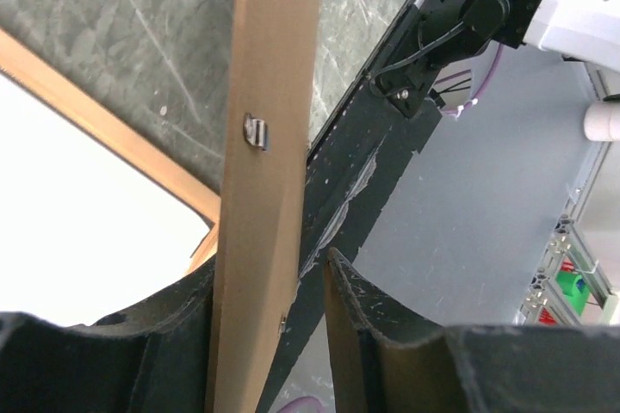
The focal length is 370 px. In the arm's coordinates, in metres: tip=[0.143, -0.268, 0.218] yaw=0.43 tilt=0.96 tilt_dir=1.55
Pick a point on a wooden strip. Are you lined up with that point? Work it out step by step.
Wooden strip: at (34, 73)
Going straight down, the gripper lands at: (167, 216)
Offset right in the image ≈ -0.093 m
Offset up in the image ≈ 0.104 m
Image right, in the arm's axes = (cos(yaw), sin(yaw)) = (cos(0.43), sin(0.43)) = (0.909, 0.417)
Image up, in the arm's axes = (-sin(yaw), cos(yaw)) = (-0.417, 0.909)
Move = offset right * image right + offset up * image up = -0.093 * (0.909, 0.417) + 0.104 * (-0.417, 0.909) = (-0.128, 0.056) m
Target = tip + move = (0.143, -0.268) + (-0.128, 0.056) = (0.015, -0.212) m
Distance to move = sqrt((-0.128)^2 + 0.056^2) = 0.140 m
Lined up (within 0.02 m)? 0.140 >= 0.02, so no
